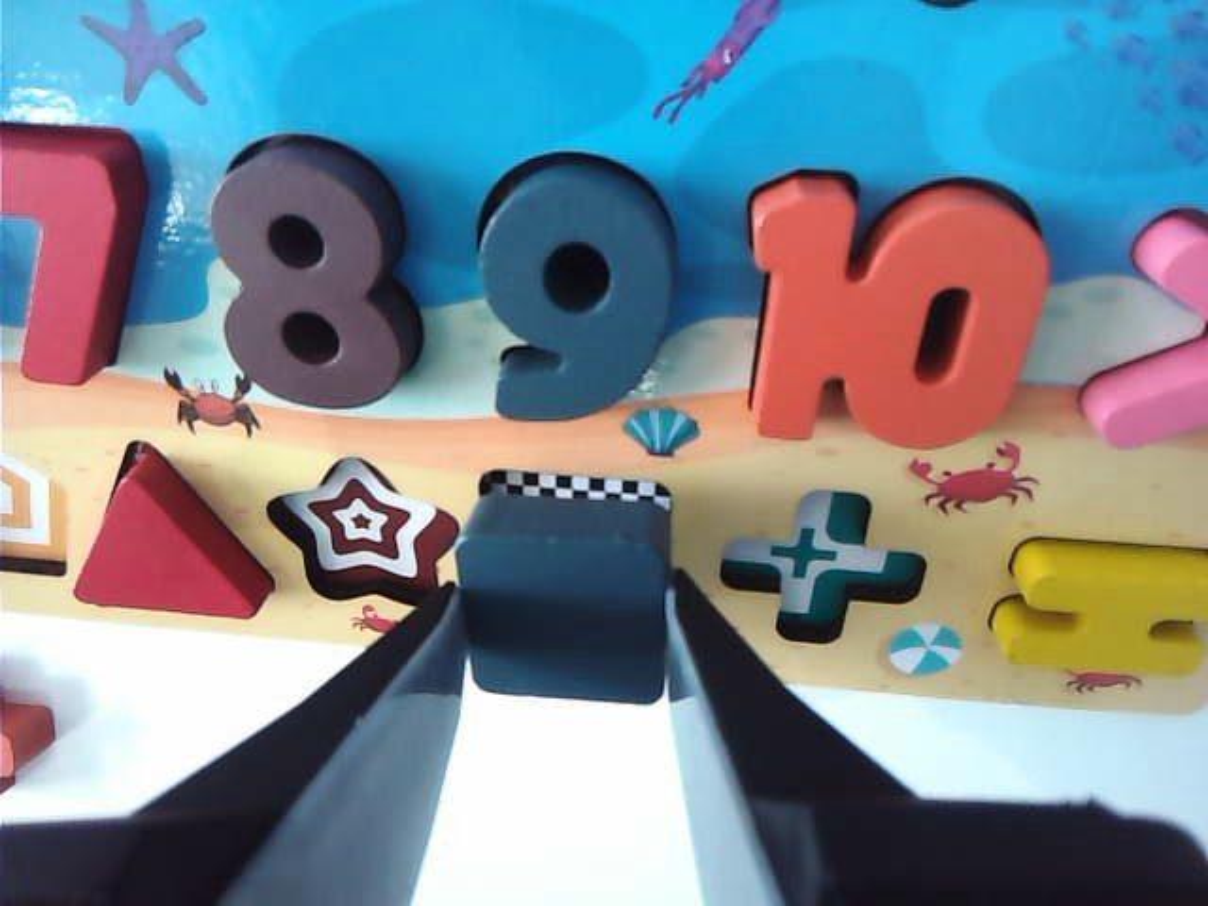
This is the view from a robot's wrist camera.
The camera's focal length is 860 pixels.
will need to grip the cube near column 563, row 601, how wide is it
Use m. About 0.032 metres.
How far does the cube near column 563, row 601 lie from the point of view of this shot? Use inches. That's 5.1 inches.
